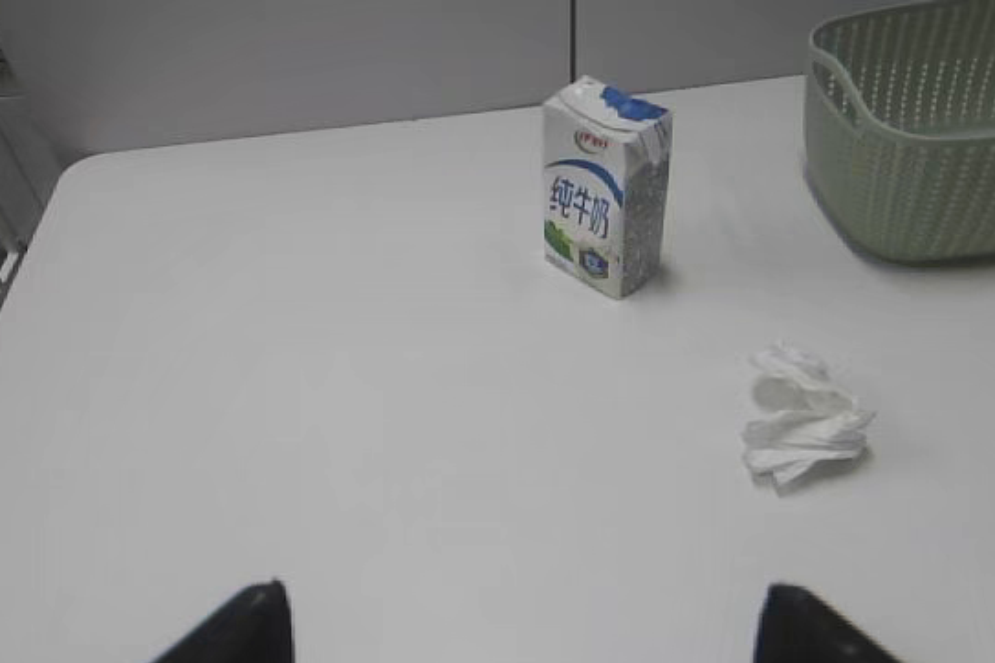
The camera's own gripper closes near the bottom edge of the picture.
L/R of the milk carton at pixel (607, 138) w.r.t. gripper ... right
Vertical TCP aim correction toward the milk carton (wrist cam) ... up
